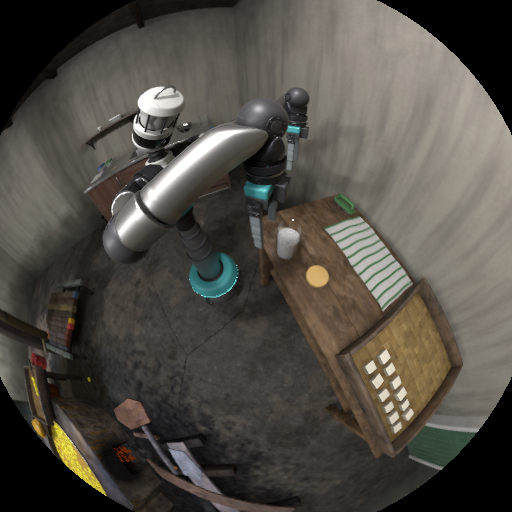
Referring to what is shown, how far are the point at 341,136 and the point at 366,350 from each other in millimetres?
1147

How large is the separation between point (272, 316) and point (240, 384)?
24.75 inches

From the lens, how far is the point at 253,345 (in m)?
1.229

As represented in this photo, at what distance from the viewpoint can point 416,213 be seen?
0.550 metres

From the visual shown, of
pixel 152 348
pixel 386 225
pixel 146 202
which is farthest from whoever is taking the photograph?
pixel 152 348

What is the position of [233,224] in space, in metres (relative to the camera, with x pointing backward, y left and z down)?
(-1.911, 0.256, -0.359)

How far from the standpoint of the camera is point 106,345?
3.752 ft

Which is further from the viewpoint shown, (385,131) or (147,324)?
(147,324)

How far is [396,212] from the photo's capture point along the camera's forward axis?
2.200ft

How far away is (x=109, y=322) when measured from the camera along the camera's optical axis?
1.286m

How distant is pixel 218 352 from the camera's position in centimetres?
120.0

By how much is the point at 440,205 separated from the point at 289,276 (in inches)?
31.28

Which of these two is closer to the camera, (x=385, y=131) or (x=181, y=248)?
(x=385, y=131)

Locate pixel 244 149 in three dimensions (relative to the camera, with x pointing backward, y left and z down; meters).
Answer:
(-0.171, 0.013, -0.123)

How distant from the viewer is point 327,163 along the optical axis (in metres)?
1.018

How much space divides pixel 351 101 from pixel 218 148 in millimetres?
1008

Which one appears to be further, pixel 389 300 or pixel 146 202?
pixel 389 300

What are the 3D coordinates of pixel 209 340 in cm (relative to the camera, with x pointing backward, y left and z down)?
(-125.4, 38.3, 69.7)

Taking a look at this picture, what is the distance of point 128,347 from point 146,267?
35.53 inches

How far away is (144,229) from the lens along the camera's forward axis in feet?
0.583

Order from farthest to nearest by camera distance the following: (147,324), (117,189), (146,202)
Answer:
(117,189) > (147,324) > (146,202)

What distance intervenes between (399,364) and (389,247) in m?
0.633

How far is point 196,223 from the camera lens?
786 millimetres
